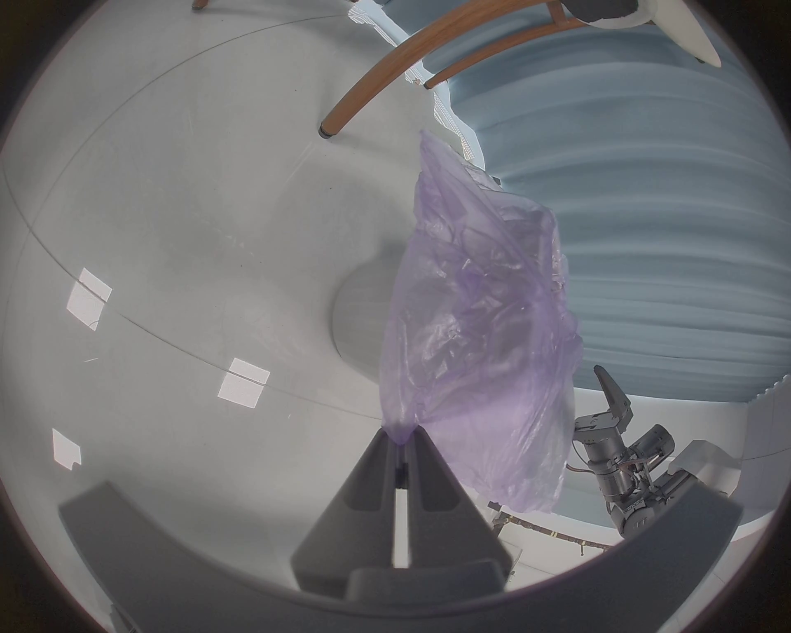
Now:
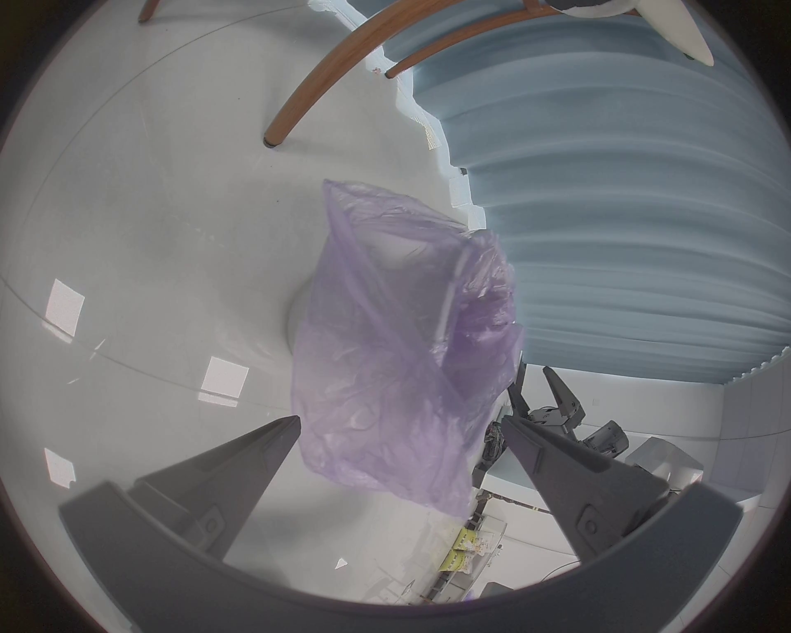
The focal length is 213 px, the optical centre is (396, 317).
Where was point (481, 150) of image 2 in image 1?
[516, 159]
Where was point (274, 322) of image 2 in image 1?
[320, 309]
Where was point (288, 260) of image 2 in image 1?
[338, 248]
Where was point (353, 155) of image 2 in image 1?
[400, 156]
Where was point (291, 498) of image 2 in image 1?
[315, 504]
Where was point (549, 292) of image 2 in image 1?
[580, 306]
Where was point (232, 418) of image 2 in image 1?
[264, 409]
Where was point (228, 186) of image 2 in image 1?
[283, 167]
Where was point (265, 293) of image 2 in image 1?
[313, 278]
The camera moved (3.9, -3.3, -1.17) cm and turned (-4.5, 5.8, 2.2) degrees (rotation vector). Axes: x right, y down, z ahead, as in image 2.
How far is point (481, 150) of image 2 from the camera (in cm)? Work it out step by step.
Match in image 1: (516, 159)
Lens distortion: too large to triangulate
Depth ≈ 47.7 cm
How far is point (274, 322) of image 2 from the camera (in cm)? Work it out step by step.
Match in image 1: (320, 309)
Lens distortion: too large to triangulate
Depth ≈ 26.2 cm
